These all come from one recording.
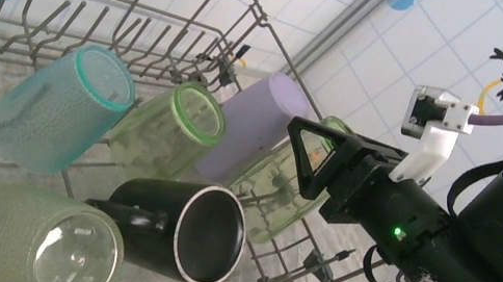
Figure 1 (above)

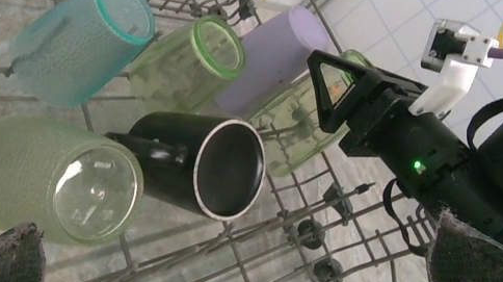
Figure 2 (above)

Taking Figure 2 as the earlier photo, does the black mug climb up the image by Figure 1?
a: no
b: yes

a

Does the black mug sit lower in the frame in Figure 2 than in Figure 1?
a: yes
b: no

b

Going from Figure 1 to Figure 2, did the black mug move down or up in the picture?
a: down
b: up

b

